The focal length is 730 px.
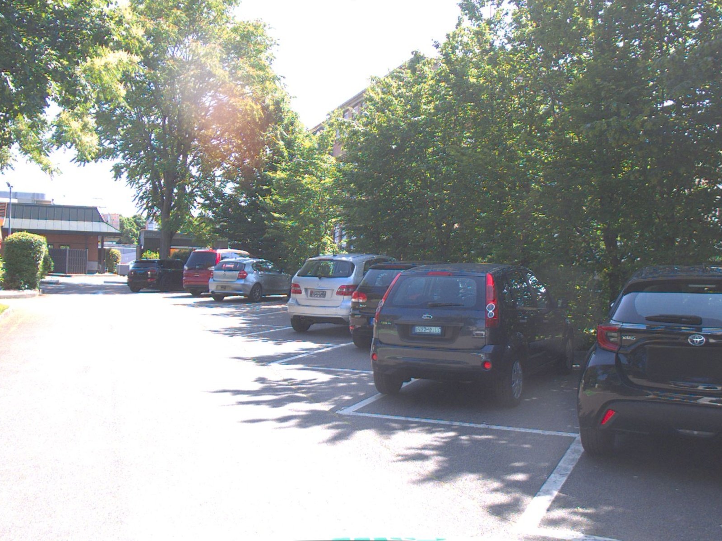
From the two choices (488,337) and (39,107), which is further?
(39,107)

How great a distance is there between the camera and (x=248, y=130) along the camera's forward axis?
1376 inches

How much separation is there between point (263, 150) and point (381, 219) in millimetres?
16986

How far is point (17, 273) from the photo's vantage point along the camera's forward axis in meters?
27.2

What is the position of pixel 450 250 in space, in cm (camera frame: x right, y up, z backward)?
(209, 44, -1711)

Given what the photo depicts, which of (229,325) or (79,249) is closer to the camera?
(229,325)

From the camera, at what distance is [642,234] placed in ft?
36.5

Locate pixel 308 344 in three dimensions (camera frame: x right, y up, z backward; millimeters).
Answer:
(-951, -1285, -13306)

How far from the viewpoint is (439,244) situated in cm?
1790

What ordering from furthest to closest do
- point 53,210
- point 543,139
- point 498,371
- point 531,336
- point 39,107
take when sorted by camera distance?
point 53,210
point 39,107
point 543,139
point 531,336
point 498,371

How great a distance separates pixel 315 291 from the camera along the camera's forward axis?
14711 mm

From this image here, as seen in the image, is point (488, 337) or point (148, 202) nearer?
point (488, 337)

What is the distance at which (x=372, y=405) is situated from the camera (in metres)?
7.87

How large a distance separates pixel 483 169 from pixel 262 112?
2409 cm

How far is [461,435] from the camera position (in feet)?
21.4

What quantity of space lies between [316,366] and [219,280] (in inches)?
580

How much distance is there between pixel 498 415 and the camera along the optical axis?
737 cm

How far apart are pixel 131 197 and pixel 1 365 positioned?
1172 inches

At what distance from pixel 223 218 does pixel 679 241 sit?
26.4 meters

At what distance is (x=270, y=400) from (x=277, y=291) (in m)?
18.2

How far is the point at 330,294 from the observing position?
14.7 metres

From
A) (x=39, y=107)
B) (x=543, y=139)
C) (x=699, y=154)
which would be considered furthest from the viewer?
(x=39, y=107)

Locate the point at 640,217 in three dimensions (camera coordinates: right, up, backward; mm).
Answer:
(4062, 730, -10672)
